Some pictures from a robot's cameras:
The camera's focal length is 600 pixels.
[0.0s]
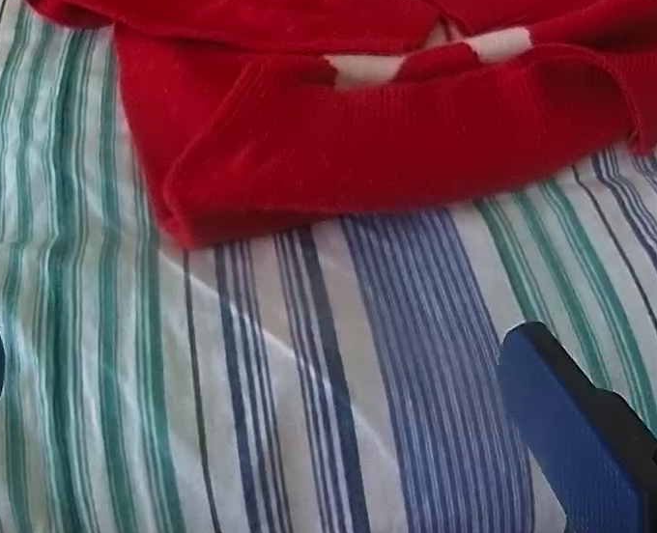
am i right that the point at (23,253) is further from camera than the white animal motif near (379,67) No.
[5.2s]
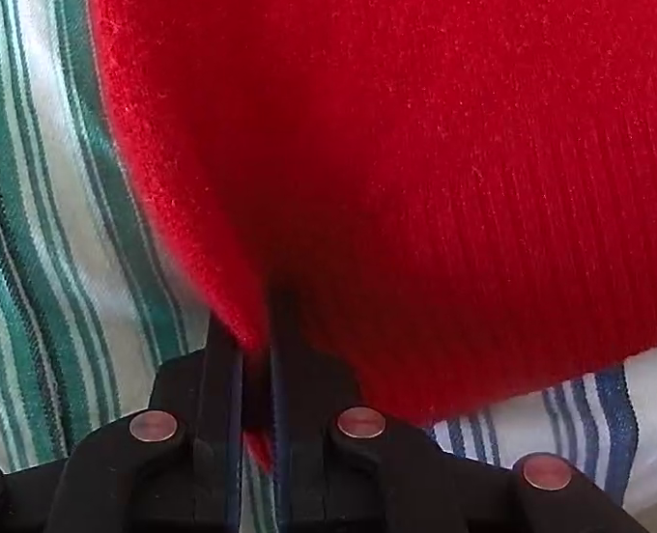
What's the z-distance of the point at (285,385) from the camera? 8.4cm.
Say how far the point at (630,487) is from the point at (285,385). 8.2cm.
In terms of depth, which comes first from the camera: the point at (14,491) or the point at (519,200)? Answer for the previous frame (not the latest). The point at (14,491).
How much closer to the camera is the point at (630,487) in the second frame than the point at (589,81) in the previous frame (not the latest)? 17.9cm.
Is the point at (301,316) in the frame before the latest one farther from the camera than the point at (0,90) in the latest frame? Yes.
